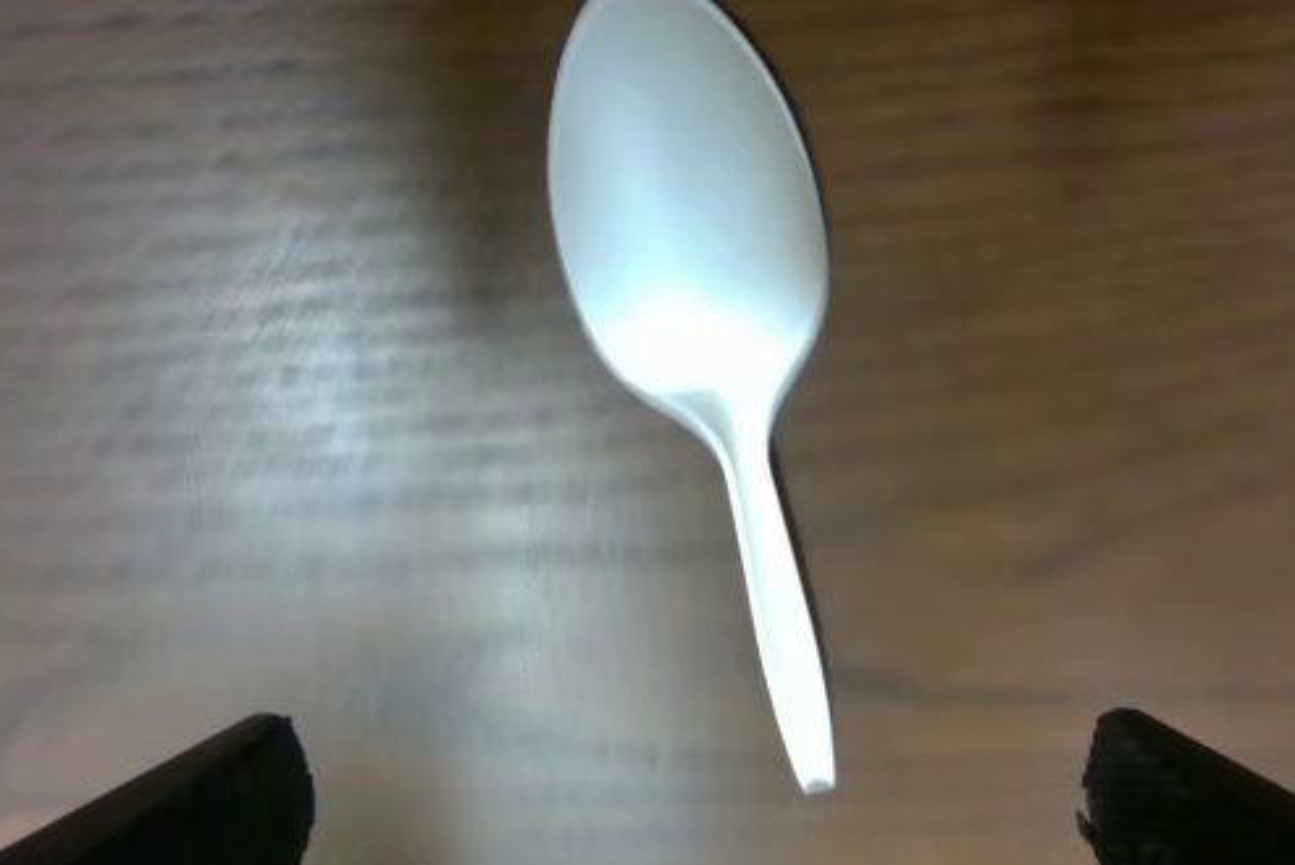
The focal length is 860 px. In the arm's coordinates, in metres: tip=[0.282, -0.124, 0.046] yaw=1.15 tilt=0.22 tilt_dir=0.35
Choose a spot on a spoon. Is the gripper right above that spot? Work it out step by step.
Spoon: pixel (692, 237)
Going straight down, the gripper lands at: (627, 480)
Gap right in the image ≈ 0.010 m
Gap up in the image ≈ 0.042 m
Image right, in the arm's axes = (cos(yaw), sin(yaw)) = (cos(1.15), sin(1.15)) = (0.408, 0.913)
Image up, in the arm's axes = (-sin(yaw), cos(yaw)) = (-0.913, 0.408)
Move = gap right × image right + gap up × image up = 0.010 × (0.408, 0.913) + 0.042 × (-0.913, 0.408) = (-0.034, 0.026) m
New position = tip + move = (0.282, -0.124) + (-0.034, 0.026) = (0.248, -0.098) m
Distance to move = √((-0.034)² + 0.026²) = 0.043 m
Lined up (within 0.02 m)? 0.043 ≥ 0.02, so no
